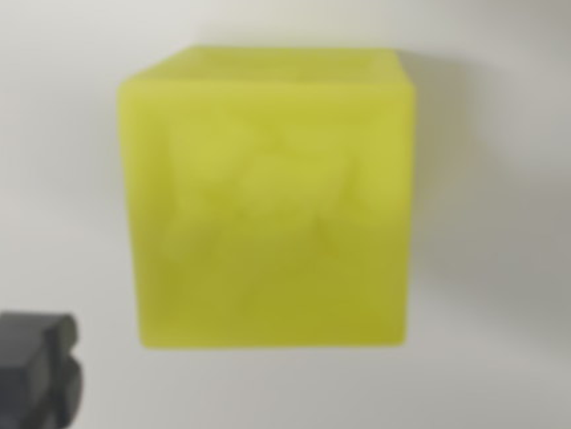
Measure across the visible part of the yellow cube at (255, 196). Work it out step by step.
Actual size ≈ 5.4 cm
Endpoints: (128, 196), (410, 196)
Size in the image = 410 - 128 = 282 px
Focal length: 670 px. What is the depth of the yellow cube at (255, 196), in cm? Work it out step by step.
Distance from the camera = focal length * actual size / size in the image = 670 * 5.4 / 282 = 12.8 cm
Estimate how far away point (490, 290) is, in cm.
18.8
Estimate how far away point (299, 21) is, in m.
0.169
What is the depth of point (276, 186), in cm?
12.8
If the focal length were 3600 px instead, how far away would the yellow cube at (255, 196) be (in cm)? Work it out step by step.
Distance from the camera = focal length * actual size / size in the image = 3600 * 5.4 / 282 = 68.9 cm
